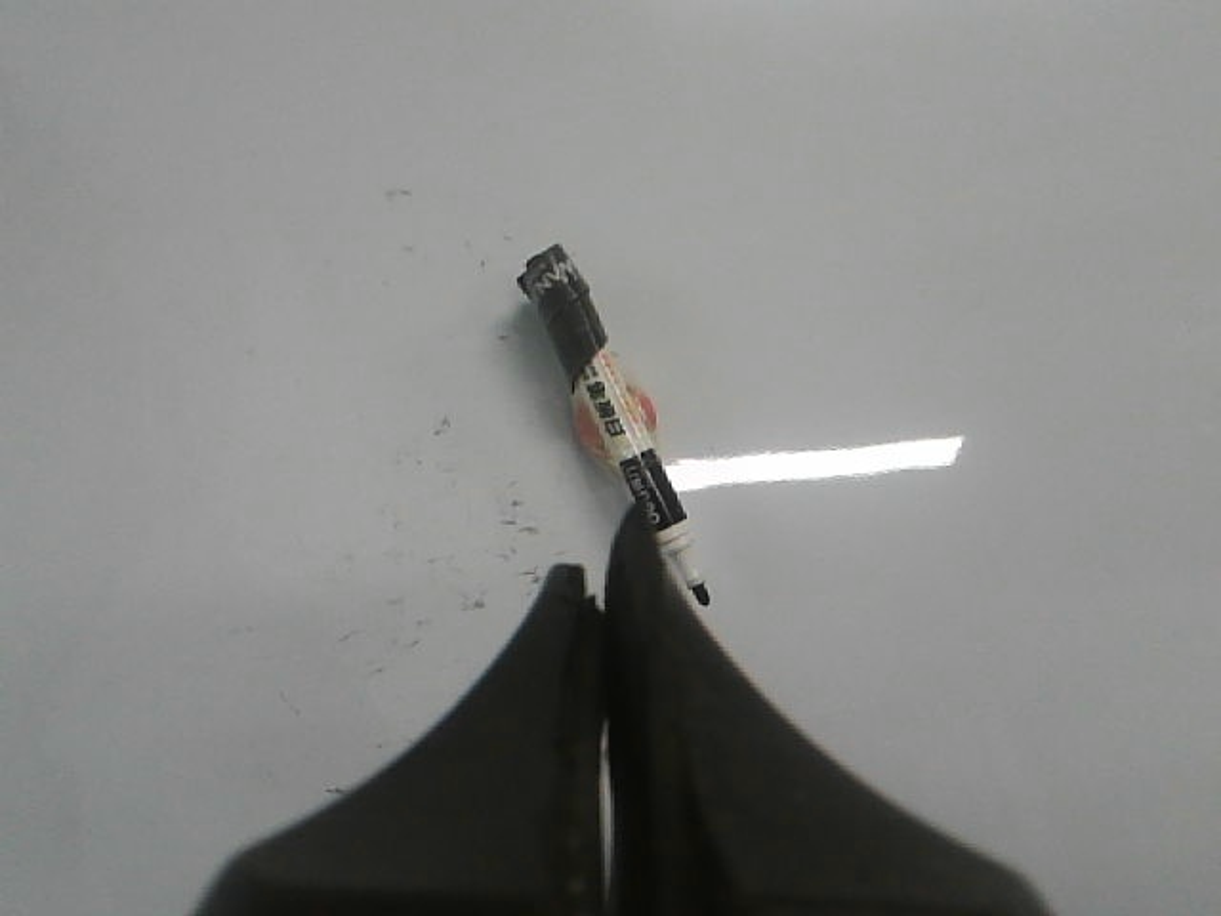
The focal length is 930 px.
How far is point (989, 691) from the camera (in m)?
0.344
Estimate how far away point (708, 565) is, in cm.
34.8
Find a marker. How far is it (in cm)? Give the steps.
Position in the image: (554, 285)
Opposite edges: (597, 442), (651, 413)
Apparent size = √((651 - 597)² + (442 - 413)²) = 61 px
Physical size ≈ 2.2 cm
Depth = focal length · physical size / apparent size = 930 · 2.2 / 61 = 33.5 cm
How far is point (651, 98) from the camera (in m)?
0.366
